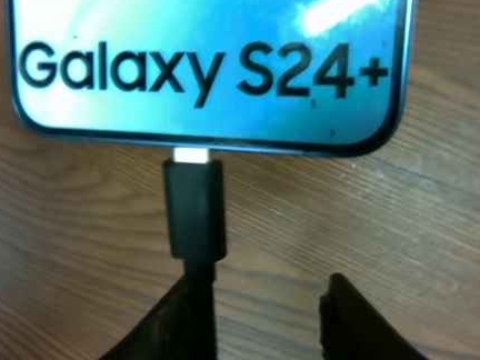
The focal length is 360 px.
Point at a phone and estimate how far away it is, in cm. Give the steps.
Position in the image: (230, 55)
Edges: (9, 58), (409, 58)
Size in pixels = 409 - 9 = 400 px
Real size ≈ 7.2 cm
Distance = focal length * real size / size in pixels = 360 * 7.2 / 400 = 6.5 cm
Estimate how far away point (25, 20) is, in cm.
6.6
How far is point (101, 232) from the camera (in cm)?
27.5
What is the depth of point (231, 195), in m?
0.262
